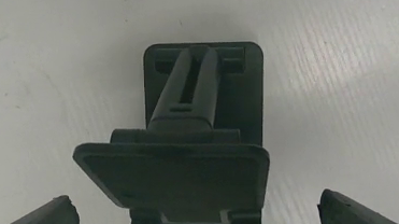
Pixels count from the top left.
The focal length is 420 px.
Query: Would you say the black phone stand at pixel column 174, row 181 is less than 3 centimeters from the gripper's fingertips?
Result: yes
